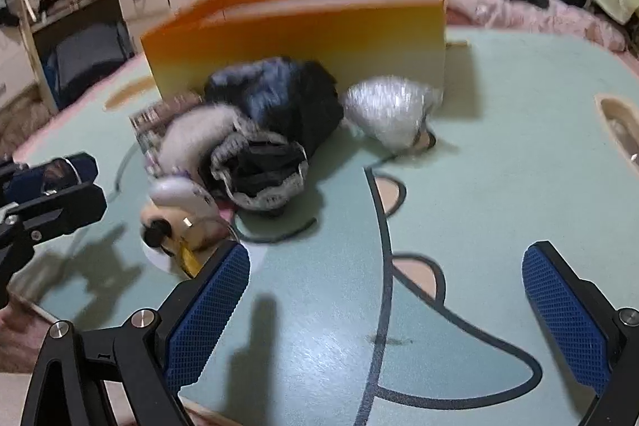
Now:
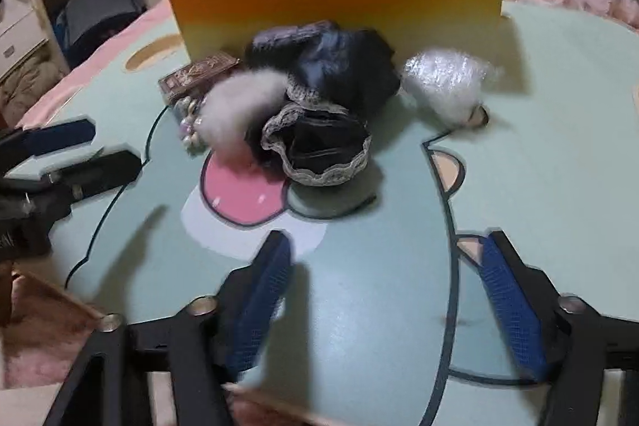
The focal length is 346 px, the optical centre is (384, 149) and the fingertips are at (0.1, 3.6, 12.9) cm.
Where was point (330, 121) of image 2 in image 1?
[269, 149]
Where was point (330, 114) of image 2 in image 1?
[269, 142]
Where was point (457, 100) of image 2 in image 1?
[397, 124]
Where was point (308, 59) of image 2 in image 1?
[252, 92]
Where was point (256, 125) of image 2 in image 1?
[206, 155]
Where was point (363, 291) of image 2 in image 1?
[297, 312]
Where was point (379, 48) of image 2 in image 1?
[319, 78]
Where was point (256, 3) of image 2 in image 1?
[217, 42]
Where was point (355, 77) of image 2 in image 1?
[294, 106]
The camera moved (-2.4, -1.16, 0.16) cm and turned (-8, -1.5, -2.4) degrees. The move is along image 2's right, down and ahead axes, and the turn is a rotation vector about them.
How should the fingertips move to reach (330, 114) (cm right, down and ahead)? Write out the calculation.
In image 1: (269, 142)
Lens distortion: small
Corrected for the turn = (269, 142) rotated by (8, 1.5, 2.4) degrees = (279, 89)
Shift in x = 279 - 330 = -51 px
Pixels from centre = 279 - 384 = -105 px
Depth = (focal length * move right - pixels from centre * move ahead) / shift = (346 * (-2.4) - (-105) * 0.16) / (-51) = (-830.4 - (-16.8)) / (-51) = -813.6 / (-51) = 16.0 cm
Right of the camera = (x - centre x) * depth / focal length = (330 - 384) * 16.0 / 346 = -2.5 cm
Down from the camera = (y - centre y) * depth / focal length = (114 - 149) * 16.0 / 346 = -1.6 cm
From the fingertips = (right, down, depth) - fingertips = (-2.5, -1.6, 16.0) - (0.1, 3.6, 12.9) = (-2.6, -5.2, 3.1) cm
Between the fingers? no
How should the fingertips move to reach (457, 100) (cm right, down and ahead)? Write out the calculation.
In image 1: (397, 124)
Lens distortion: small
Corrected for the turn = (397, 124) rotated by (8, 1.5, 2.4) degrees = (409, 75)
Shift in x = 409 - 457 = -48 px
Pixels from centre = 409 - 384 = 25 px
Depth = (focal length * move right - pixels from centre * move ahead) / shift = (346 * (-2.4) - 25 * 0.16) / (-48) = (-830.4 - 4) / (-48) = -834.4 / (-48) = 17.4 cm
Right of the camera = (x - centre x) * depth / focal length = (457 - 384) * 17.4 / 346 = 3.7 cm
Down from the camera = (y - centre y) * depth / focal length = (100 - 149) * 17.4 / 346 = -2.5 cm
From the fingertips = (right, down, depth) - fingertips = (3.7, -2.5, 17.4) - (0.1, 3.6, 12.9) = (3.6, -6.1, 4.5) cm
Between the fingers? no
